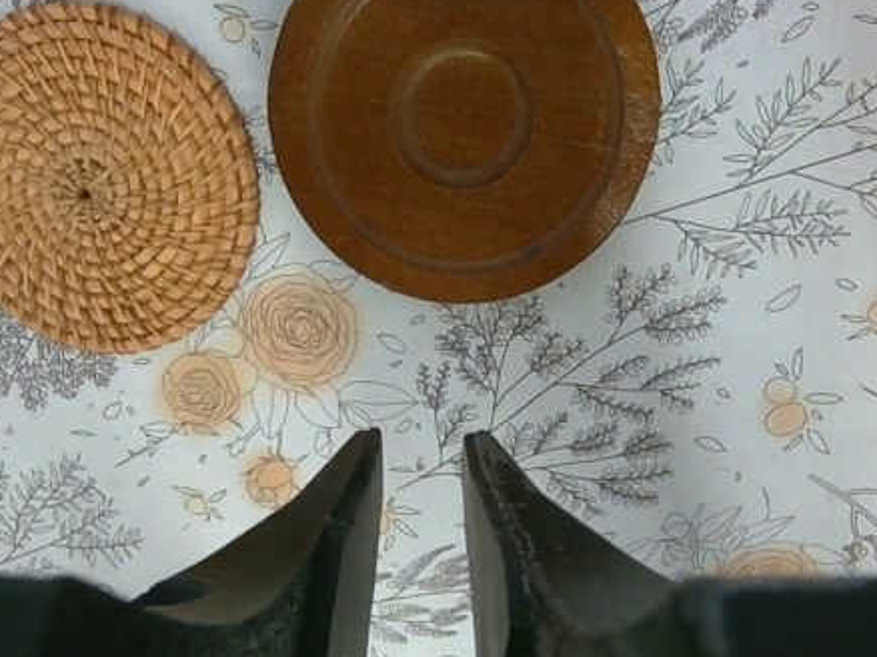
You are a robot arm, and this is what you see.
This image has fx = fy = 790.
### left or right for the woven coaster at [95, 181]
Tell me briefly.
Going by the photo, left.

### Hey, is the hand aimed at the dark brown coaster at [465, 91] to within about 31 mm?
yes

### Tell me the distance between the camera and the woven coaster at [95, 181]. Tell me briefly.
That's 239 mm.

